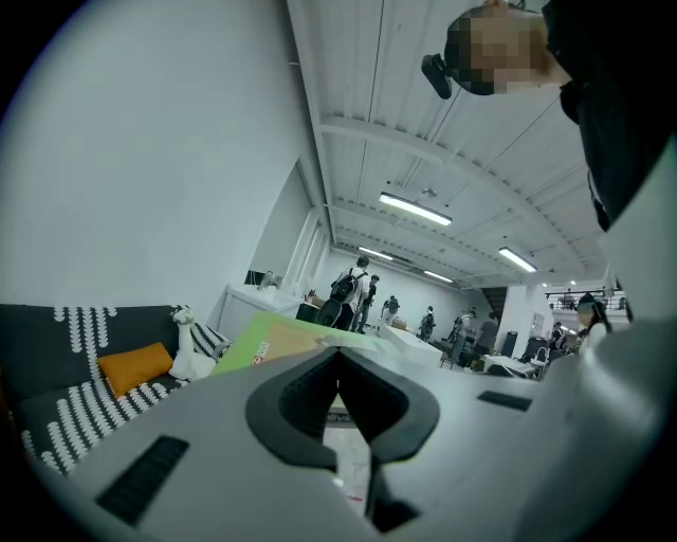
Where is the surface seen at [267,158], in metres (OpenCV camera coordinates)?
(-0.593, -0.966, 1.154)

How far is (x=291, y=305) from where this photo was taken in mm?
1627

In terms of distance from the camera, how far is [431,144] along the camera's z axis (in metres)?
1.276

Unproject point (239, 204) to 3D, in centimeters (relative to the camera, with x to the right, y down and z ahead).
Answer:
(-74.6, -50.8, 108.3)

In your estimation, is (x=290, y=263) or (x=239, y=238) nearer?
(x=239, y=238)

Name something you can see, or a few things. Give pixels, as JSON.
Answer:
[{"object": "book", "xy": [286, 342]}]

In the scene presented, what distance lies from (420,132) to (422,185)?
2.792 feet

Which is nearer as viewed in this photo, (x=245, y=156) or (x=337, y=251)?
(x=245, y=156)

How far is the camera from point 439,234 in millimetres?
2973

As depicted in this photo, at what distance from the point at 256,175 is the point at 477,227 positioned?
3324 mm

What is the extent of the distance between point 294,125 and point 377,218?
2205 millimetres

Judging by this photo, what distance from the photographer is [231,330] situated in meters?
1.199

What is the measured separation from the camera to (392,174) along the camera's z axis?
199.1 centimetres

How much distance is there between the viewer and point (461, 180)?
61.88 inches

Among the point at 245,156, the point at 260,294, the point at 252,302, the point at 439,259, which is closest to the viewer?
the point at 245,156

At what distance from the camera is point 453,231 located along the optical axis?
8.847ft

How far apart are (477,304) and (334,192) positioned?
5062 mm

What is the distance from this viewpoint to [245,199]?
1127 mm
